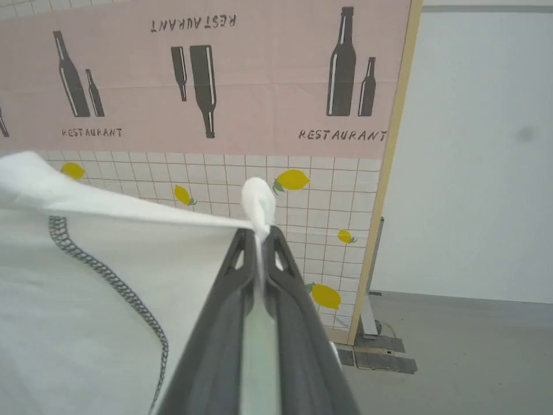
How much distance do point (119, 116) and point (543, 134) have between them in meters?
0.996

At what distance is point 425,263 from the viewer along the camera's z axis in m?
0.920

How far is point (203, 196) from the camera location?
683 millimetres

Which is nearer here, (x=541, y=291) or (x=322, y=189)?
(x=322, y=189)

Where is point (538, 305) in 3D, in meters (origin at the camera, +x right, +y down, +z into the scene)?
(0.865, 0.325, 0.986)

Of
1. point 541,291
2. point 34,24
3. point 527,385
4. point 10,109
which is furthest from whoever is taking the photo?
point 541,291

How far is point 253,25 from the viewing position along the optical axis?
505mm

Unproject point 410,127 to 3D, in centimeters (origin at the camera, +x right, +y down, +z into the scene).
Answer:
(33.1, -19.9, 73.4)

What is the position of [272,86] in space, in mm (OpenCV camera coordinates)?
(-7, -236, 553)

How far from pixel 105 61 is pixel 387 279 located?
987 mm

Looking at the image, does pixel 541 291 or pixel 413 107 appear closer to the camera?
pixel 413 107

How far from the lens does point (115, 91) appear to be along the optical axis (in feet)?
1.891

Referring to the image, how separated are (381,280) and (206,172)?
0.677m

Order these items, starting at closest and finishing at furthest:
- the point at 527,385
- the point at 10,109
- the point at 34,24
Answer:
the point at 34,24 < the point at 10,109 < the point at 527,385

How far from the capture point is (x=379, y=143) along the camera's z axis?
58.8cm

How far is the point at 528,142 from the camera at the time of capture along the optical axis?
727 mm

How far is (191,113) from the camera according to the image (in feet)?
1.933

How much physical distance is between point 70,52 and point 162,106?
0.714 feet

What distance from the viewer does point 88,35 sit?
20.67 inches

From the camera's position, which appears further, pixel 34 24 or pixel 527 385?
pixel 527 385

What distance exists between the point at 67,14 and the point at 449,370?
1272mm

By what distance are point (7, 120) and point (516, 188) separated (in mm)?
1308

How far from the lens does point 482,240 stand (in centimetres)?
86.4
